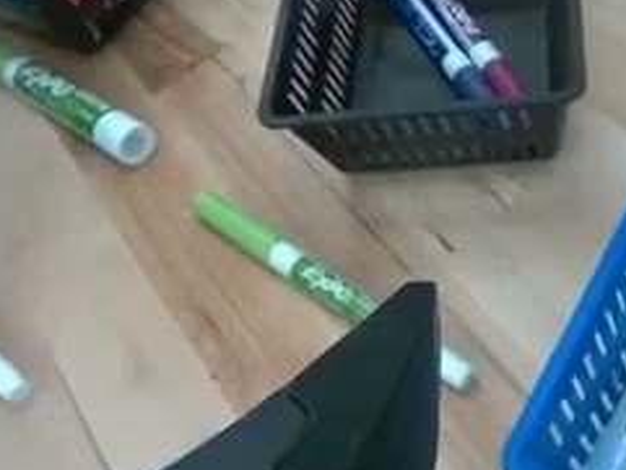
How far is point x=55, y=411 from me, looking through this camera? ~0.328 m.
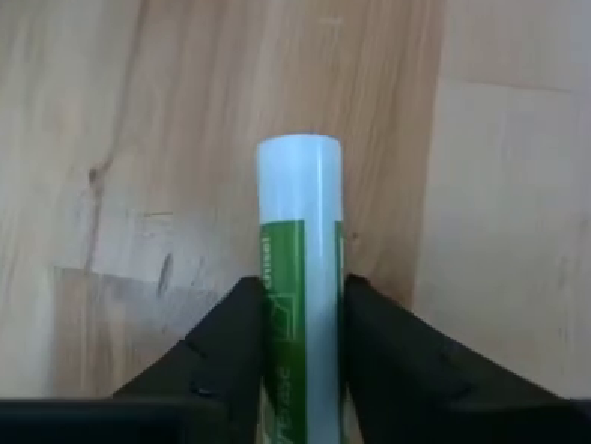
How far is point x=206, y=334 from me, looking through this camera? ~0.076 m.
